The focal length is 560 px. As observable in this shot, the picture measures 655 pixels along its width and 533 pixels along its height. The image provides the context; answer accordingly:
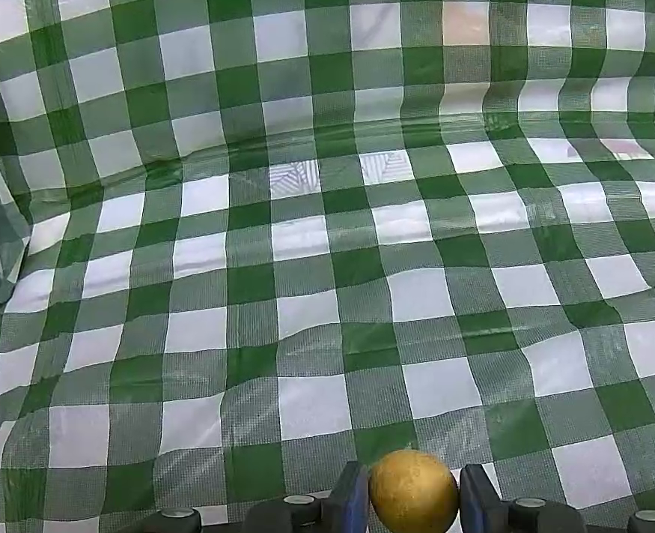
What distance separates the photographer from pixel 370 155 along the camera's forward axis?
1.243ft

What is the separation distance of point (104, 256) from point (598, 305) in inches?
11.79

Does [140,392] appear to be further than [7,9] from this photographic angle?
No

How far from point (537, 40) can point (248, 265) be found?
0.25 meters

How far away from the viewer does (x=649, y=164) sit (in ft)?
1.16

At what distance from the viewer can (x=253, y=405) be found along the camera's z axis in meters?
0.25

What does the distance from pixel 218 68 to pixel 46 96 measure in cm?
11.8

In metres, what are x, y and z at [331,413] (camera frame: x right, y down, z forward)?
(0.001, 0.067, 0.250)

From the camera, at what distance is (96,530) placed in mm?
214

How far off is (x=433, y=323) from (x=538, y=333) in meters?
0.06

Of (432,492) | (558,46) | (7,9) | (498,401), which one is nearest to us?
(432,492)

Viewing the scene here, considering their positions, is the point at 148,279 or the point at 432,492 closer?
the point at 432,492

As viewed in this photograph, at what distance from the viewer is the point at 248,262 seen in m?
0.32

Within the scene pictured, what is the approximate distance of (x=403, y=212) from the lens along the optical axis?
33.8 cm

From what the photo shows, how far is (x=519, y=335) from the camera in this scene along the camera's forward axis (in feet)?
0.89

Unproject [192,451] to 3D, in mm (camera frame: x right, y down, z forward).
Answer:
(-64, 82, 240)

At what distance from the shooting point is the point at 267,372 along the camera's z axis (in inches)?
10.50

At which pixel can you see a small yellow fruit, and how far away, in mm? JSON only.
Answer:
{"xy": [414, 505], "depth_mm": 124}
